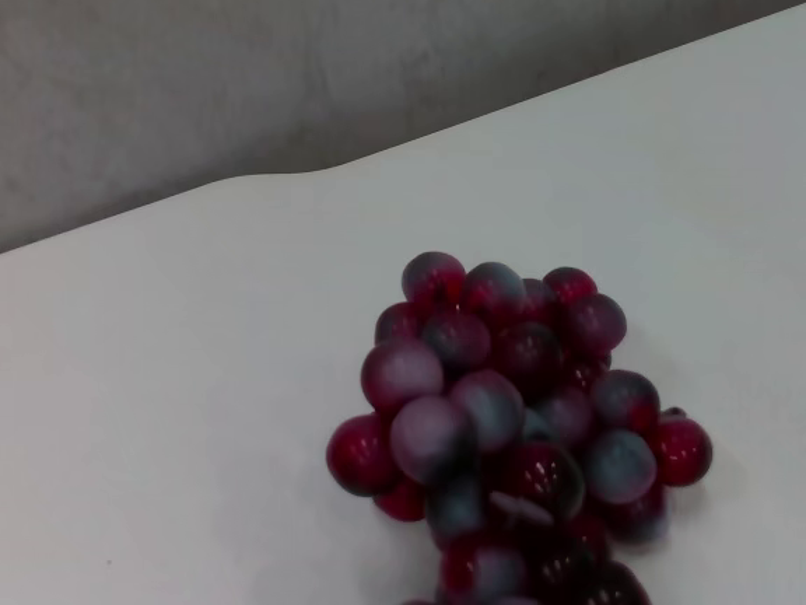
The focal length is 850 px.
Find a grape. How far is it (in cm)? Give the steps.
Position in the image: (363, 468)
Endpoints: (329, 467), (388, 448)
Size in pixels = √((388 - 329)² + (467 - 448)²) = 62 px
Actual size ≈ 1.6 cm
Depth = focal length · actual size / size in pixels = 850 · 1.6 / 62 = 21.9 cm
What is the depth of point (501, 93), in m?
0.45
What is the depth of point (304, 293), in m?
0.34
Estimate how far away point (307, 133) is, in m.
0.43
